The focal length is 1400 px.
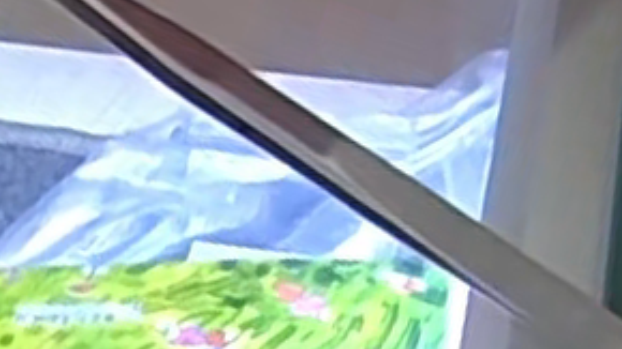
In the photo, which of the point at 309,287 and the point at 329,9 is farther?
the point at 329,9

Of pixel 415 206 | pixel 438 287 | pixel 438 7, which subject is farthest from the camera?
pixel 438 7

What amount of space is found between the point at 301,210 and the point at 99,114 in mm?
113

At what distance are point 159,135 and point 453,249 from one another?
1.150 feet

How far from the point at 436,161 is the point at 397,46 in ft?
0.234

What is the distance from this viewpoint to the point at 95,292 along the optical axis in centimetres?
36.6

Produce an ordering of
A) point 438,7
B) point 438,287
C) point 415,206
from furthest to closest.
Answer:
point 438,7, point 438,287, point 415,206

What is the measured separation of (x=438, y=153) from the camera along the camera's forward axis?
504 mm

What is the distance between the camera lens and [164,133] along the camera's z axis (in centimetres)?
53.2

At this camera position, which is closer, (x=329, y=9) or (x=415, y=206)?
(x=415, y=206)

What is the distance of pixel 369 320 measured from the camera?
1.139 feet

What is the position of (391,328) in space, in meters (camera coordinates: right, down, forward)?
(0.020, 0.038, 0.344)

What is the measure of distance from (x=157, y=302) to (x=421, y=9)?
0.227m

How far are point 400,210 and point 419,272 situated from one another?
159mm

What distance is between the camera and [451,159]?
19.61 inches

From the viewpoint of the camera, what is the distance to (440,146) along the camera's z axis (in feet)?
1.657

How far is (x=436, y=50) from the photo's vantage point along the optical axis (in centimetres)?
55.7

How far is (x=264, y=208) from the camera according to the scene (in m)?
0.492

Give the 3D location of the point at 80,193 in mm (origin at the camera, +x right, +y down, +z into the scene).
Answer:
(-82, 7, 508)

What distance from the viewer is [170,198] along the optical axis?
1.648 feet

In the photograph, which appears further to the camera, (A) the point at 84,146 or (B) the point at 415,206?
(A) the point at 84,146

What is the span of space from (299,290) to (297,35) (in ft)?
0.717

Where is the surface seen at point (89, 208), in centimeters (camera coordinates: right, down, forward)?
(-7.8, 1.2, 50.3)
